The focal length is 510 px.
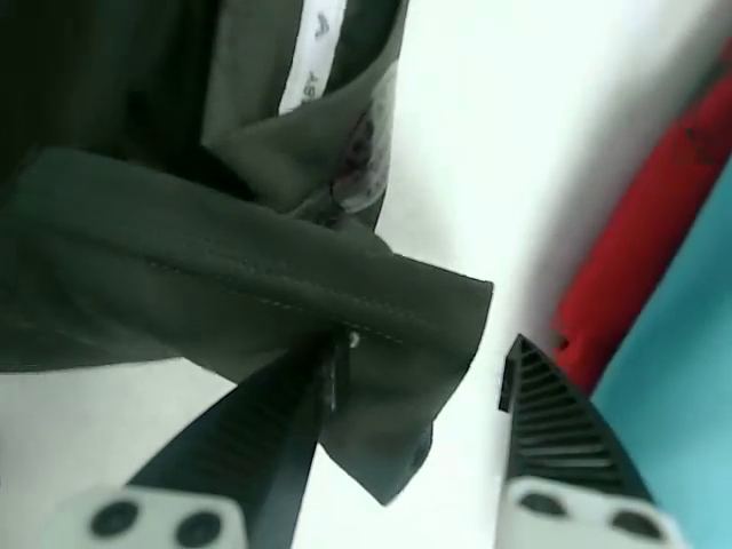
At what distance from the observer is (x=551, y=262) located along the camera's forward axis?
143 mm

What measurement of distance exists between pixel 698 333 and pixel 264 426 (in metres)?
0.088

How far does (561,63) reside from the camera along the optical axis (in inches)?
4.94

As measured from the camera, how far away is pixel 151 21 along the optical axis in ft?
0.403

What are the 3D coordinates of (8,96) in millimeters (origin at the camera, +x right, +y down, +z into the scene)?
(-92, -45, 128)

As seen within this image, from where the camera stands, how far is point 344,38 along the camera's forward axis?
0.123 m

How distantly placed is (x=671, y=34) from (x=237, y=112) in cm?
10.6

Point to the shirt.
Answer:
(230, 276)

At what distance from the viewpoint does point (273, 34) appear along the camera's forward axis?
0.122 meters

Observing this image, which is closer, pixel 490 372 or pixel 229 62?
pixel 229 62

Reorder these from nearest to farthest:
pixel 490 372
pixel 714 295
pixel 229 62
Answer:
1. pixel 714 295
2. pixel 229 62
3. pixel 490 372

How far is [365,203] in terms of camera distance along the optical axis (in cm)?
13.7

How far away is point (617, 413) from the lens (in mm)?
120

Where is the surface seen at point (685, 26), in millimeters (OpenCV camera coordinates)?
(73, -59, 122)

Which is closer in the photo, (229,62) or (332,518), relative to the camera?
(229,62)

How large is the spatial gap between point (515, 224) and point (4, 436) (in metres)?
0.172

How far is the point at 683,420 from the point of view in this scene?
0.360ft

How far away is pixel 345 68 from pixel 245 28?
25 millimetres
